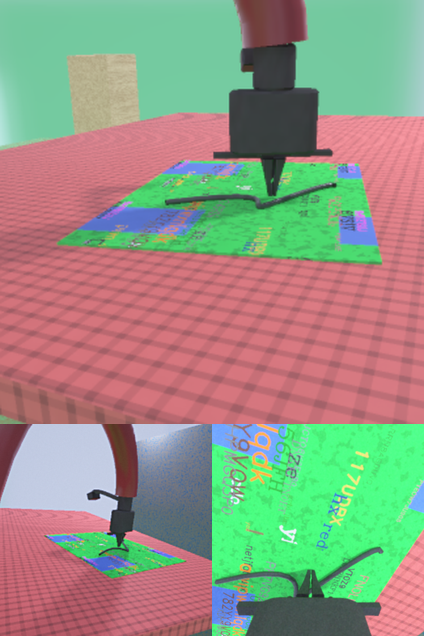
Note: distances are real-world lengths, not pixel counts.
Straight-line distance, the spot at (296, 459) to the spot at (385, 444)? 7.6 centimeters.
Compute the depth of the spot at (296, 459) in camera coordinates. 11.7 centimeters.
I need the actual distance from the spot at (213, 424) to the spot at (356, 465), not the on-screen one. 12.0 centimeters.
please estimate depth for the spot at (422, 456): 11.8 centimeters.
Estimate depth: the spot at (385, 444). 11.4 centimeters.
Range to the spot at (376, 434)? 11.1 centimeters.
